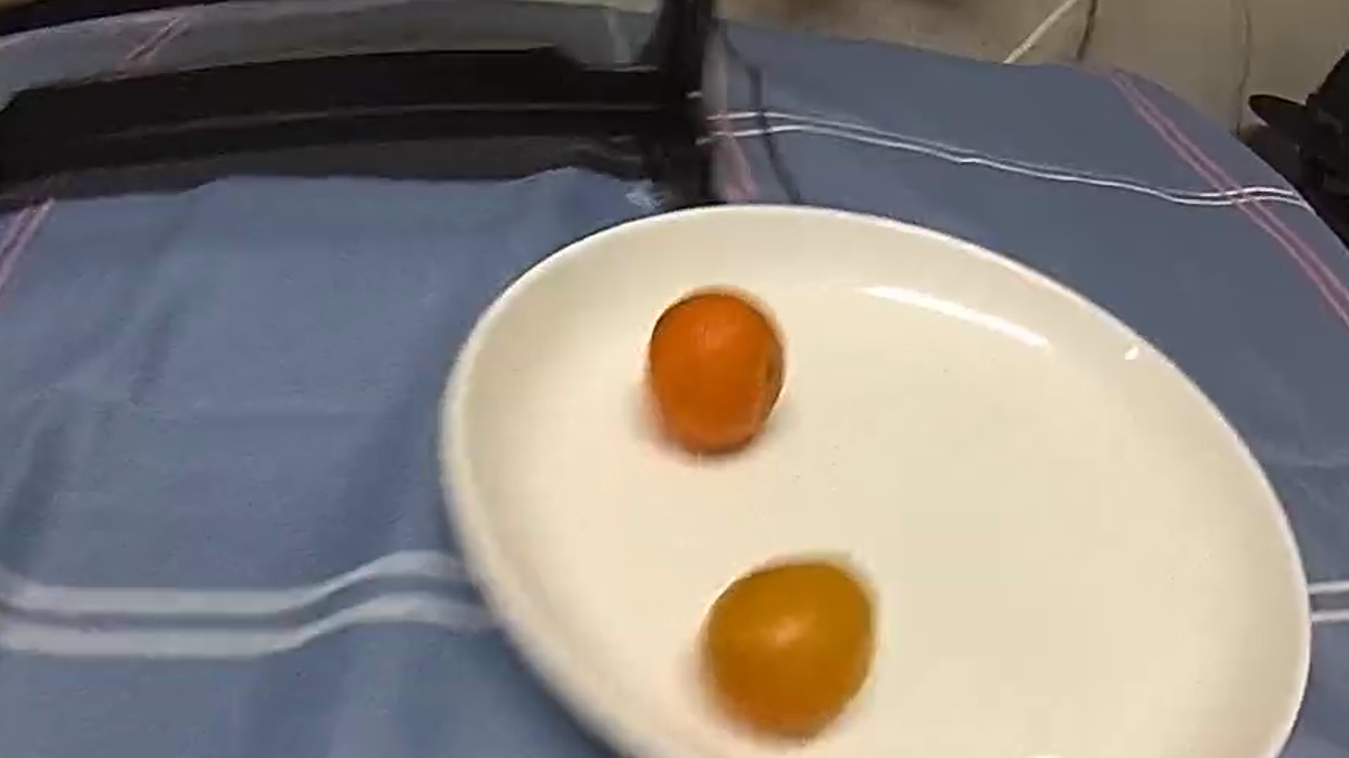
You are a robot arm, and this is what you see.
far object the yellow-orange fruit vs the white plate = The white plate.
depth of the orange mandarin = 10 inches.
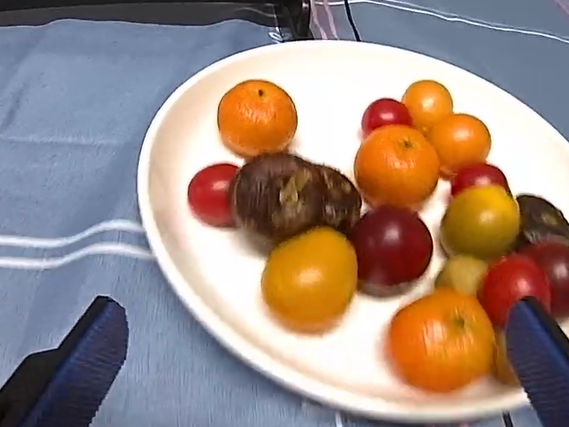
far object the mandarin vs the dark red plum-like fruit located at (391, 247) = The mandarin.
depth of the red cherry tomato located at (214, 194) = 9 inches.
